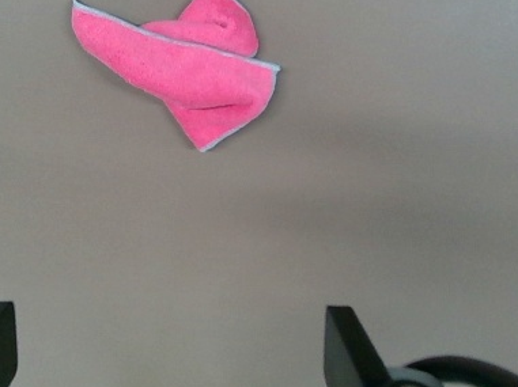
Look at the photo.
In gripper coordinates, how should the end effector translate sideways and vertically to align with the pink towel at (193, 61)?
0.2 centimetres to the left; 7.9 centimetres up
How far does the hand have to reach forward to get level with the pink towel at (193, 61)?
36.6 centimetres
